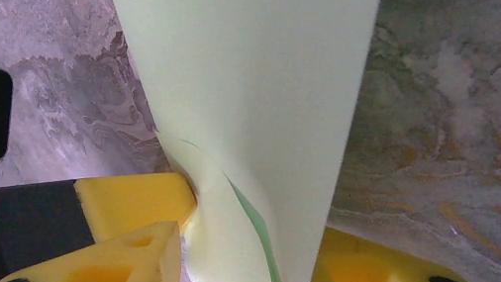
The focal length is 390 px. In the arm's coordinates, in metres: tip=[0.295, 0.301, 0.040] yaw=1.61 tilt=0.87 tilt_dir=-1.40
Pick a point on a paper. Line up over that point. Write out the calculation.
Paper: pixel (209, 7)
Where the gripper would land: (291, 191)
Error right in the image ≈ -0.023 m
Error up in the image ≈ 0.048 m
Image right, in the arm's axes = (cos(yaw), sin(yaw)) = (cos(1.61), sin(1.61)) = (-0.039, 0.999)
Image up, in the arm's axes = (-sin(yaw), cos(yaw)) = (-0.999, -0.039)
Move = error right × image right + error up × image up = -0.023 × (-0.039, 0.999) + 0.048 × (-0.999, -0.039) = (-0.047, -0.025) m
New position = tip + move = (0.295, 0.301) + (-0.047, -0.025) = (0.248, 0.276) m
Length of the move = √((-0.047)² + (-0.025)²) = 0.053 m
Already lined up (within 0.02 m)? 0.053 ≥ 0.02, so no
